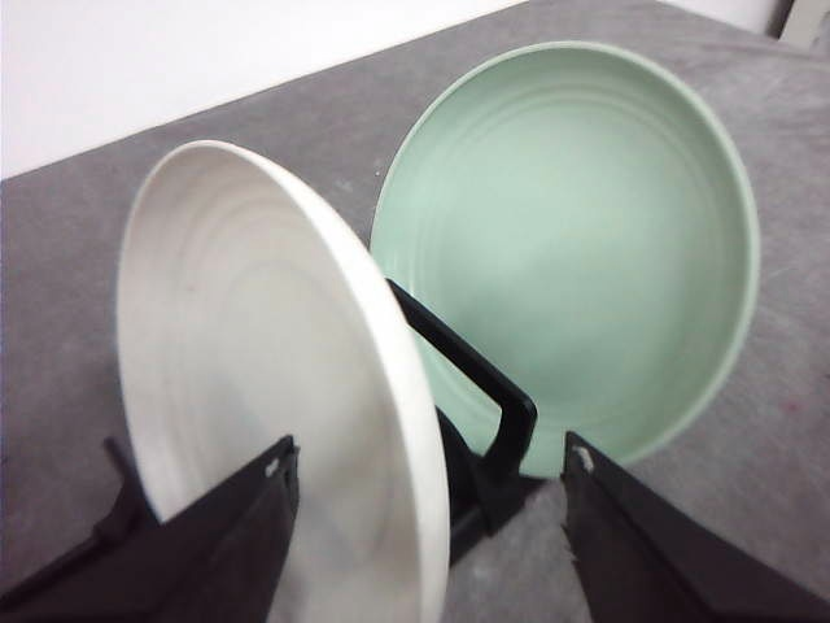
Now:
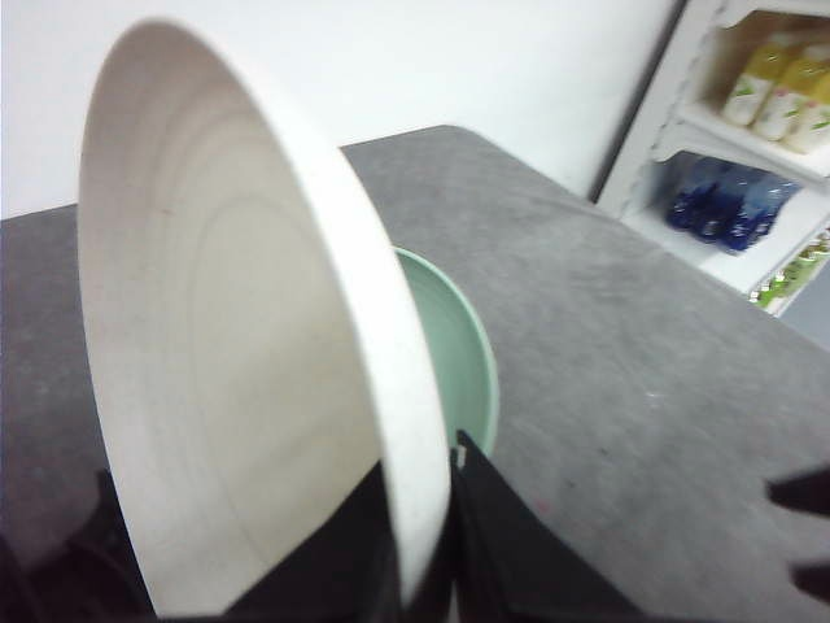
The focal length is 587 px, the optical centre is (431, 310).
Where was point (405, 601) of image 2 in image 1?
on the gripper
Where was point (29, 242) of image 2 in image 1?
[145, 160]
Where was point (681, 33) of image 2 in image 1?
out of view
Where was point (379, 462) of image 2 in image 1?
on the gripper
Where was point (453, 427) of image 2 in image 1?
[680, 290]
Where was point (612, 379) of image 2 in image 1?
out of view
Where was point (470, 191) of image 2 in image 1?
[622, 48]
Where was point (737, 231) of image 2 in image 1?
out of view
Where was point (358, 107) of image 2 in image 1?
out of view
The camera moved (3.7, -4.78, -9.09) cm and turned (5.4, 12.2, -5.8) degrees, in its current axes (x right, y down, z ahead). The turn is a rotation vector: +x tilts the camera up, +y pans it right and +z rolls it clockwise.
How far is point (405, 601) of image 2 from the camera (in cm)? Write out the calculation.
Same point in image 1: it moves with the camera, so can't triangulate
Estimated depth ~ 8.6 cm
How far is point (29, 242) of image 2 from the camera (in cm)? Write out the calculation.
Same point in image 1: (145, 160)
Lens distortion: small
Without the rotation = (145, 160) rotated by (-5.4, -12.2, 5.8) degrees = (-4, 164)
Shift in y = 164 - 242 = -78 px
Pixels from centre = 164 - 310 = -146 px
Depth = (focal length * move down - pixels from centre * move ahead) / shift = (587 * (-4.78) - (-146) * (-9.09)) / (-78) = (-2805.86 - 1327.14) / (-78) = -4133 / (-78) = 53.0 cm
